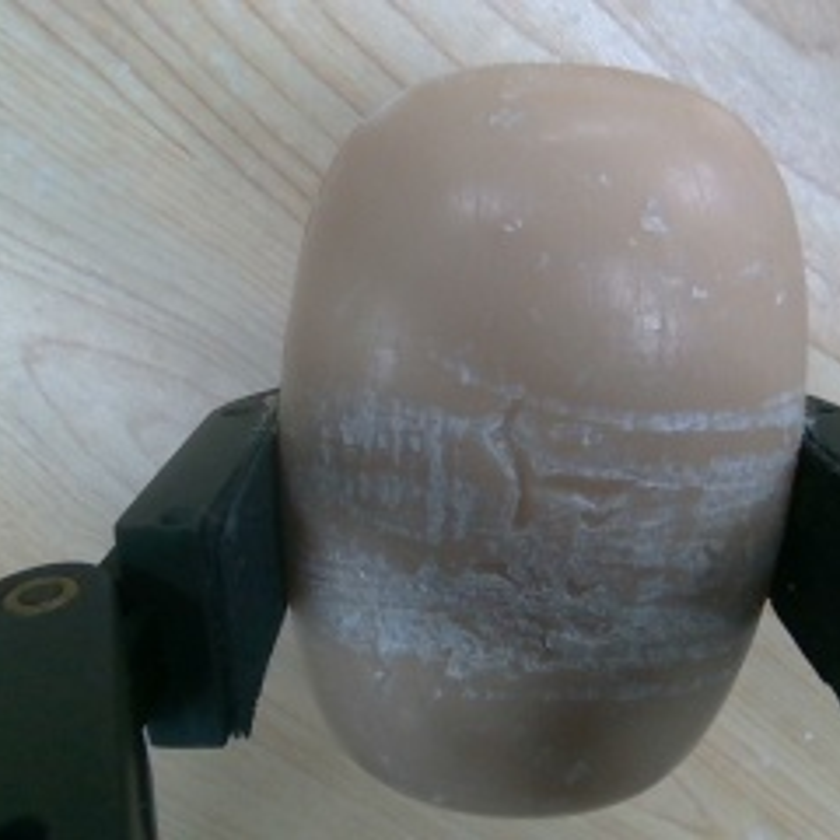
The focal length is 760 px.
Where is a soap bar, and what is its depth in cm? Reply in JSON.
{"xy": [544, 397], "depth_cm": 6.6}
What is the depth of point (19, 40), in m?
0.113
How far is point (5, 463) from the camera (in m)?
0.137
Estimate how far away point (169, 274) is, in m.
0.126
